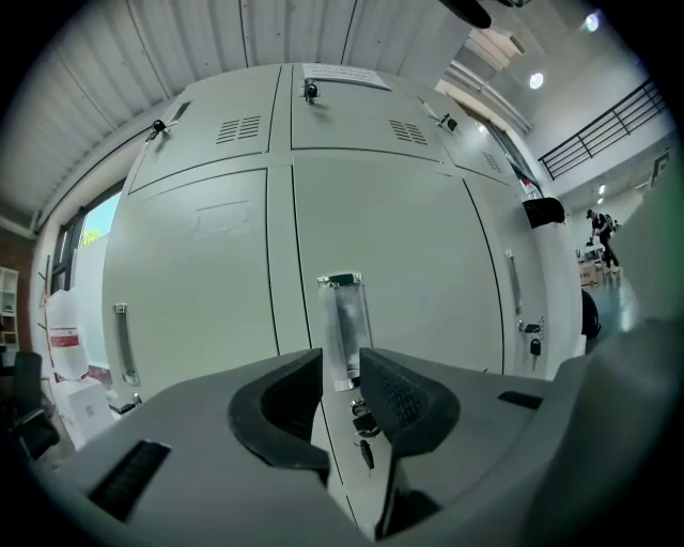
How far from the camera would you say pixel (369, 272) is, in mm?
176 mm
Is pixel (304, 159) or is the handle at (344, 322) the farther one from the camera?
Pixel (304, 159)
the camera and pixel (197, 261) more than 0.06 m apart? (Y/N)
Y
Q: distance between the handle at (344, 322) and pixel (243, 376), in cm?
11.0 cm
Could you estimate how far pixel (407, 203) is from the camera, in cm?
20.3 cm
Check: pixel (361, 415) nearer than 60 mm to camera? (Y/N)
N
